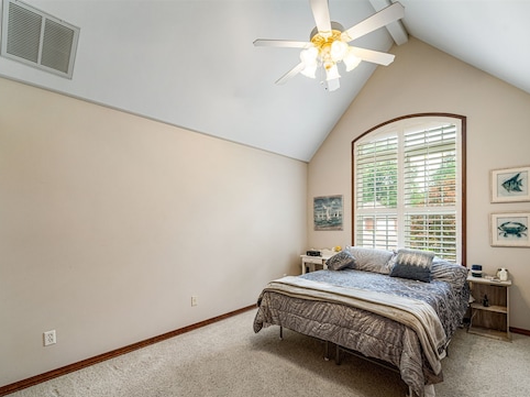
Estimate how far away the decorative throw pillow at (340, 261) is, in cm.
367.0
